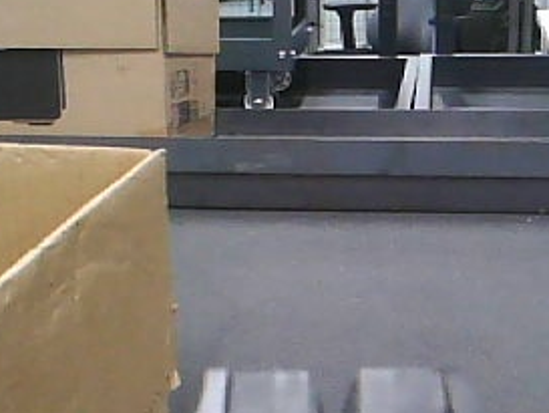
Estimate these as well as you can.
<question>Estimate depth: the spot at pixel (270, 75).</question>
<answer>The depth is 1709 mm.</answer>
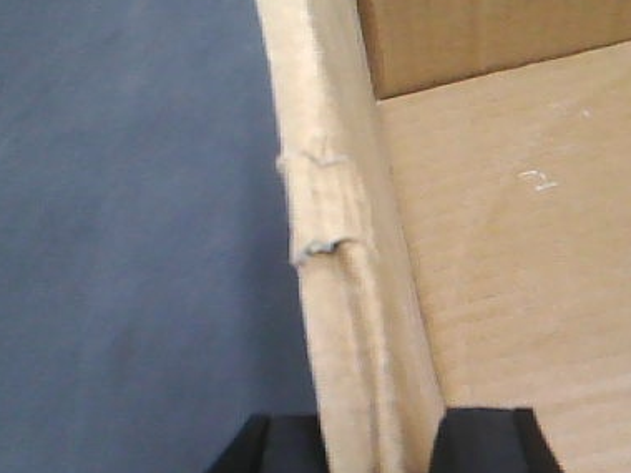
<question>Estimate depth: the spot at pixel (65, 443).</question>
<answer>The depth is 480 mm.</answer>
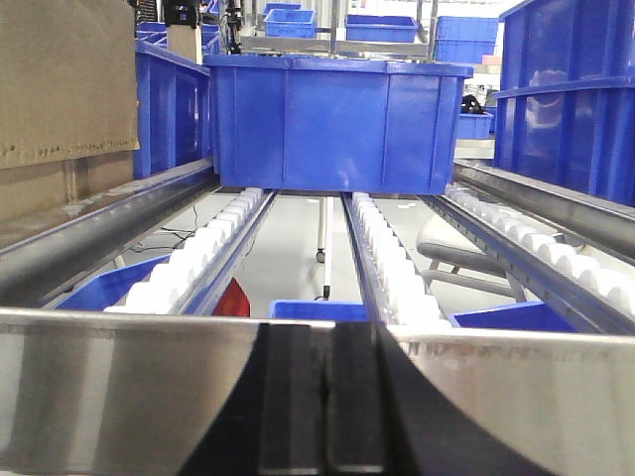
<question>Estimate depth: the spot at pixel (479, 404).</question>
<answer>The depth is 195 mm.</answer>
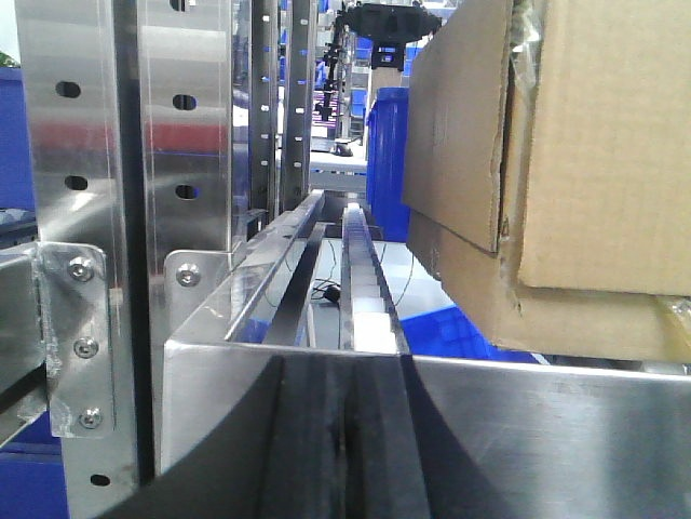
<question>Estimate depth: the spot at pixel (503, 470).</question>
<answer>The depth is 185 mm.</answer>
